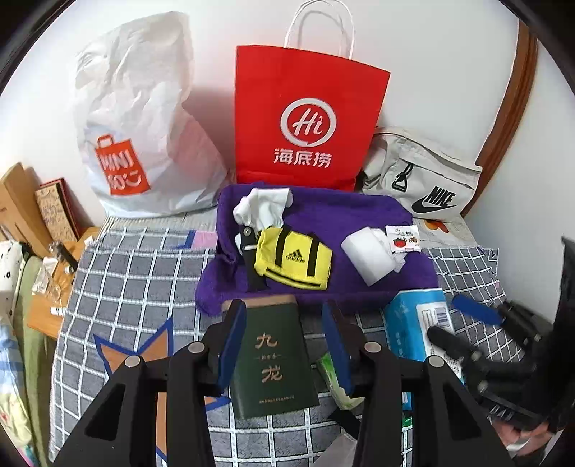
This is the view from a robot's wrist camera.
[INFO] range delta the point at x=338, y=223 minus the point at x=403, y=281 (m): 0.057
[INFO] the point at x=306, y=297 range from camera (m): 0.260
[INFO] range to the point at x=376, y=108 (m): 0.273
[INFO] line length the point at x=456, y=145 to the point at x=403, y=281 (m): 0.472
[INFO] depth reading for the point at x=456, y=145 (m): 0.436
